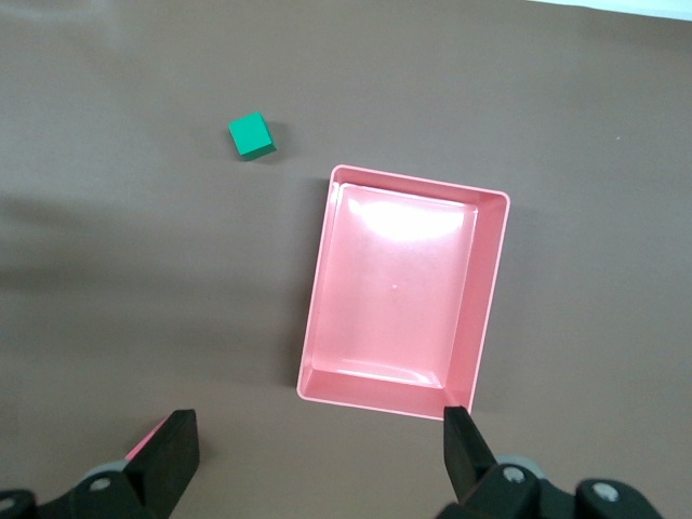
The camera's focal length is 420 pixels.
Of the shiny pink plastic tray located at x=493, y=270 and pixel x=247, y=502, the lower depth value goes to the shiny pink plastic tray located at x=493, y=270.
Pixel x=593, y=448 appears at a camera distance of 26.8 inches.
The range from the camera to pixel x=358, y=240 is 25.7 inches.
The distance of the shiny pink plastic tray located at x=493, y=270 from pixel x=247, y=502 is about 21.3 inches.
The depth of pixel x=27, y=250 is 25.6 inches.
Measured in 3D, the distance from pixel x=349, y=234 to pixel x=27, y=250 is 19.9 inches.
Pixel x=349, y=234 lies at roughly 25.7 inches from the camera.
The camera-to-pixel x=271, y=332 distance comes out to 26.1 inches.
